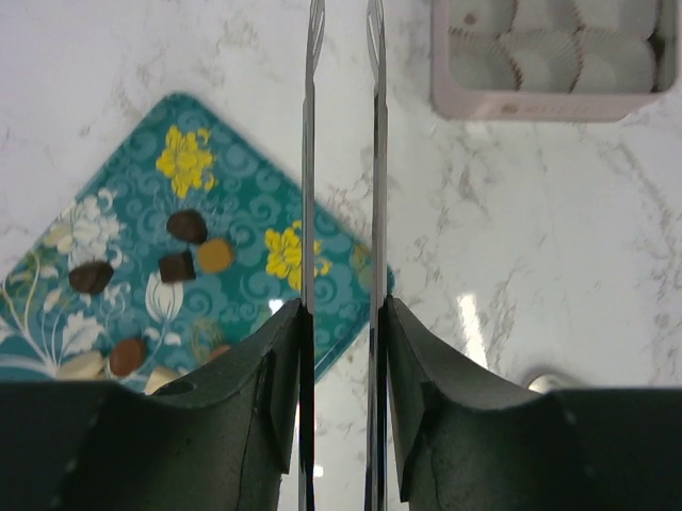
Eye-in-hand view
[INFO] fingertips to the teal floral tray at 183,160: 287 mm
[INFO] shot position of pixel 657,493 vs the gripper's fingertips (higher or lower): lower
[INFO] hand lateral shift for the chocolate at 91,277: left by 220 mm
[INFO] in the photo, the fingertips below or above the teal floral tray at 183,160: below
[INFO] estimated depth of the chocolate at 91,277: 359 mm
